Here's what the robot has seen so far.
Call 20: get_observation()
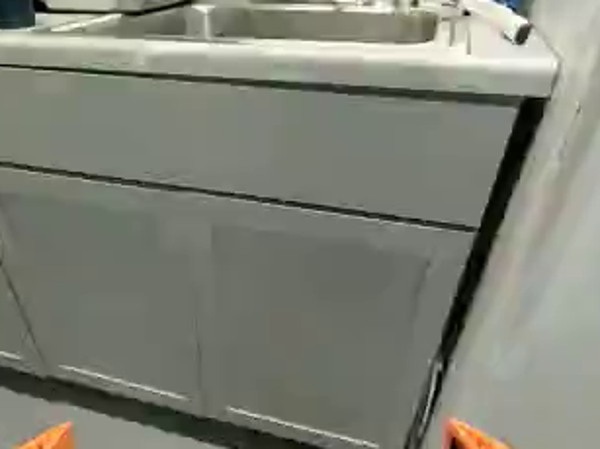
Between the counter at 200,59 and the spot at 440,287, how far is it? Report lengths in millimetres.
It's about 485 millimetres.

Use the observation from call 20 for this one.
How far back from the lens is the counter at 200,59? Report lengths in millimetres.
The depth is 691 millimetres.

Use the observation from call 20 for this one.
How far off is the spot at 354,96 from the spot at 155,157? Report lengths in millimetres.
They're about 325 millimetres apart.

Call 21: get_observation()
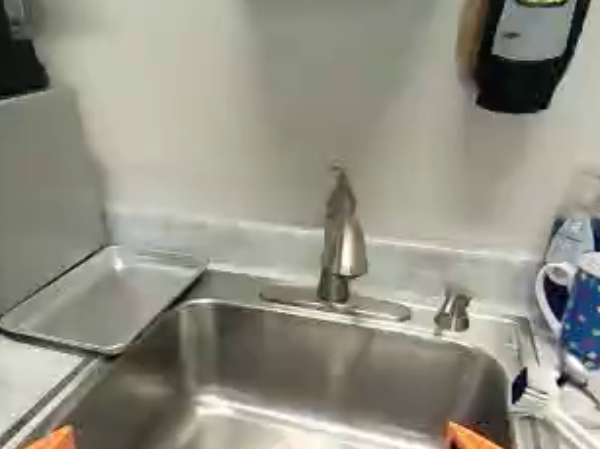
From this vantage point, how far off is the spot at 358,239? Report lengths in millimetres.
That's 776 millimetres.

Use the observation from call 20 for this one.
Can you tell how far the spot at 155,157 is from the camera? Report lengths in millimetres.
I'd say 775 millimetres.

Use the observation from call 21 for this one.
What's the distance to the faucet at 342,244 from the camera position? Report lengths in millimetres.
Depth: 756 millimetres.

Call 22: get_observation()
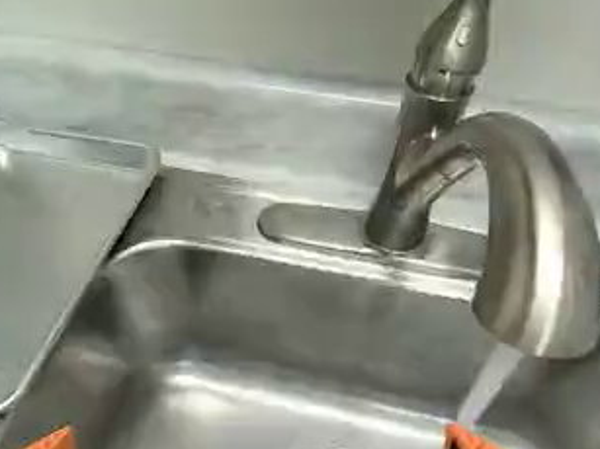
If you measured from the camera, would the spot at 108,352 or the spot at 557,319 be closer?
The closer one is the spot at 557,319.

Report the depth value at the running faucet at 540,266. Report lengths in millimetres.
The depth is 207 millimetres.

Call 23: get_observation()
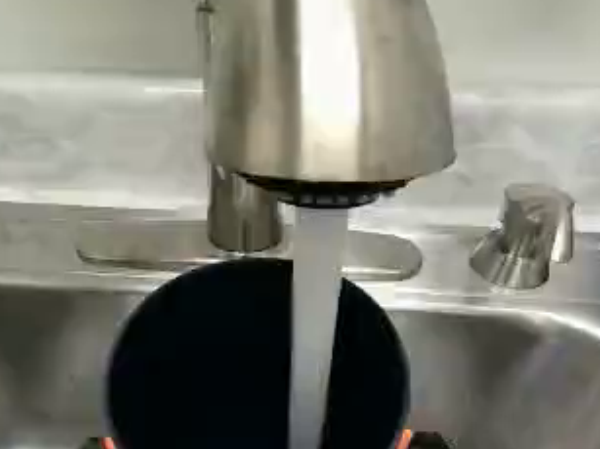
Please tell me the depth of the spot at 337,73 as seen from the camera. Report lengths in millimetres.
Looks like 99 millimetres.

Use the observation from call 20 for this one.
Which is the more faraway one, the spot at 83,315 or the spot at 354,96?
The spot at 83,315 is further away.

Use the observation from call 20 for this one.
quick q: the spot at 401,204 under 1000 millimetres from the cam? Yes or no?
yes

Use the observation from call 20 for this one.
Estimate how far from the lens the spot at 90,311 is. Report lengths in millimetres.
The camera is 990 millimetres from the spot at 90,311.

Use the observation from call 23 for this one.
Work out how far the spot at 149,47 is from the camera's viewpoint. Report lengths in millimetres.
The spot at 149,47 sits about 400 millimetres away.

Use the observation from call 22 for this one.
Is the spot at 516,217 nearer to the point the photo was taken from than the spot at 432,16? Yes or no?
yes

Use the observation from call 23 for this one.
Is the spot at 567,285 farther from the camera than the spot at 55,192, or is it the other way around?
The spot at 55,192 is more distant.

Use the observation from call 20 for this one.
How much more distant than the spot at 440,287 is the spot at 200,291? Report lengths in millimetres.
My estimate is 128 millimetres.

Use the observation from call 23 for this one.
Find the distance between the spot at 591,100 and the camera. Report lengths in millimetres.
Close to 402 millimetres.

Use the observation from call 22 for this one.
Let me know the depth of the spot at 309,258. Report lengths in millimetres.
460 millimetres from the camera.

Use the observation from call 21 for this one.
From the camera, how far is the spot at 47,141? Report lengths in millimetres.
Around 801 millimetres.

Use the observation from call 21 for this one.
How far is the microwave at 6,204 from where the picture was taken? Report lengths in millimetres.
The depth is 714 millimetres.

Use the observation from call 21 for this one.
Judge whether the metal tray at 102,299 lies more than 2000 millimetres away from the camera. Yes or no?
no

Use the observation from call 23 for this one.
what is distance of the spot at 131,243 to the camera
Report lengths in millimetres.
Roughly 365 millimetres.

